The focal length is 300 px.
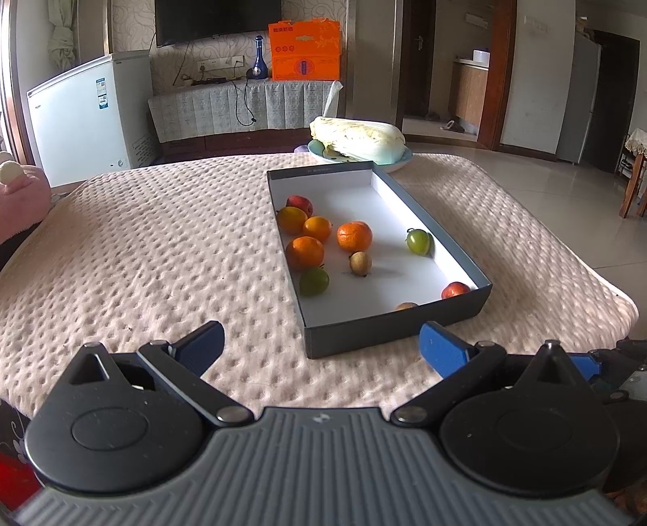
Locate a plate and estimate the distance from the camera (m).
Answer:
[400,162], 0.519 m

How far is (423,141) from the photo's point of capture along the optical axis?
2.45 m

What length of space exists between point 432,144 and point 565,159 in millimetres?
1743

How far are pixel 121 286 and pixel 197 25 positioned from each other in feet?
7.05

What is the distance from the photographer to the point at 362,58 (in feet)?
6.02

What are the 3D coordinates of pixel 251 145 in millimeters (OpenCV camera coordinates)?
(-453, -688, 1812)

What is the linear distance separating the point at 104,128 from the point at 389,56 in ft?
6.57

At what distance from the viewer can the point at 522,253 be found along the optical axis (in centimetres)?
35.2

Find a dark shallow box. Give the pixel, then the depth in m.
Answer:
[453,247], 0.302 m

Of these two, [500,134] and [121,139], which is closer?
[121,139]

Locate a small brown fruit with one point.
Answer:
[359, 263]

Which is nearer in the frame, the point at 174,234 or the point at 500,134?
the point at 174,234

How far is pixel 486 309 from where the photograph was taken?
27.7cm

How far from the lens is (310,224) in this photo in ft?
1.14

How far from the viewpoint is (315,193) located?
468mm

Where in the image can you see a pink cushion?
(20, 198)

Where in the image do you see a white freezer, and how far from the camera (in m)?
(80, 121), 1.315 m

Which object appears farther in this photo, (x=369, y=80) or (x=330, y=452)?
(x=369, y=80)

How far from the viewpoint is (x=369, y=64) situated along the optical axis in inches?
73.42

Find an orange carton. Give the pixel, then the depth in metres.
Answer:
(305, 51), 1.473 metres

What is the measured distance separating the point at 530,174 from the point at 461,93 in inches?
56.91

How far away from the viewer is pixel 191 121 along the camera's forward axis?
1.68 m

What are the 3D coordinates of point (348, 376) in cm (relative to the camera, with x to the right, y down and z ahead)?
(2.1, 9.7, 22.6)
